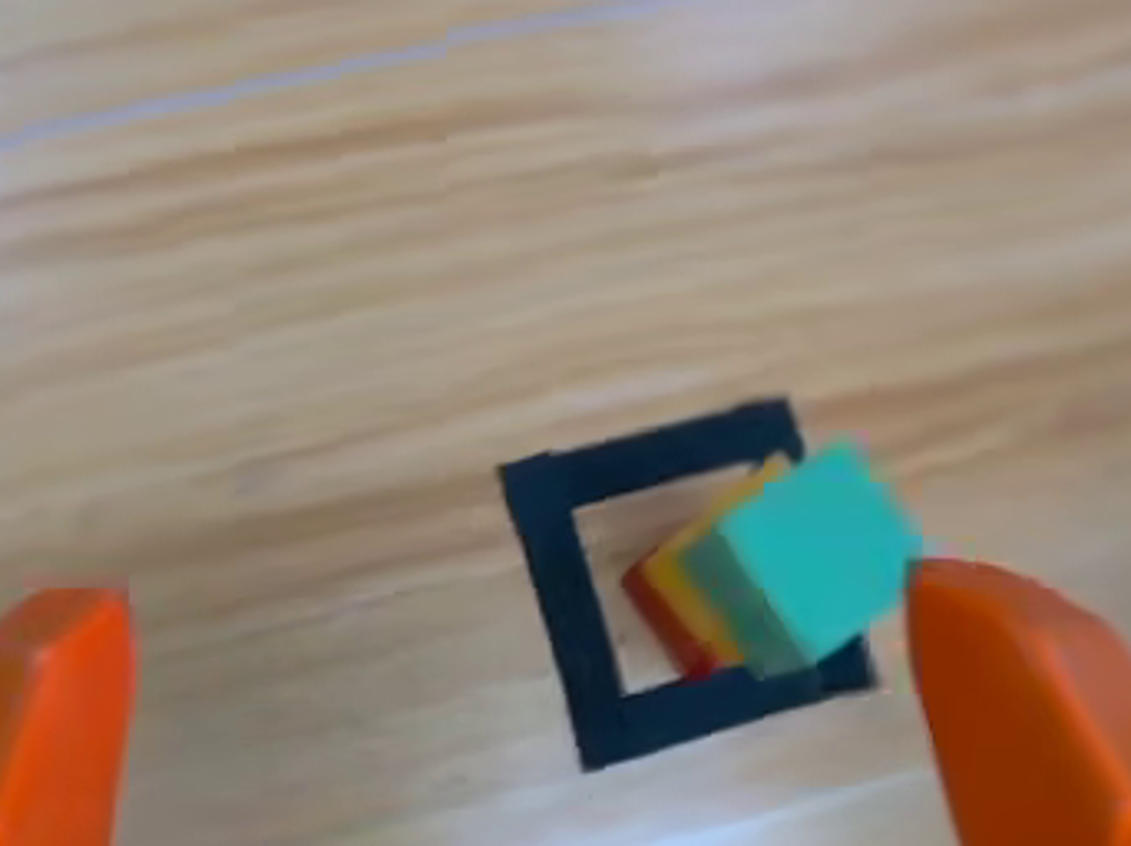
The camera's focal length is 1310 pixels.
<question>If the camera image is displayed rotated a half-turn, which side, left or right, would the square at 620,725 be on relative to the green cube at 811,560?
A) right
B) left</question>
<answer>A</answer>
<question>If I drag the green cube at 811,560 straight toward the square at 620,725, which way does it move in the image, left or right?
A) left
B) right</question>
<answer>A</answer>
